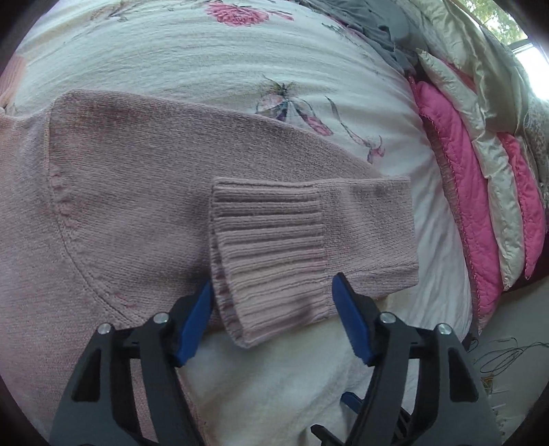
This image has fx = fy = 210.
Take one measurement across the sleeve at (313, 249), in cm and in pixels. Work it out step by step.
Actual size ~ 9.8 cm
Edges: (313, 180), (313, 323)
Size in pixels = 323 - 180 = 143 px
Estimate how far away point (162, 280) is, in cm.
9.6
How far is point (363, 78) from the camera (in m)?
0.215
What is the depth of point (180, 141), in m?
0.114
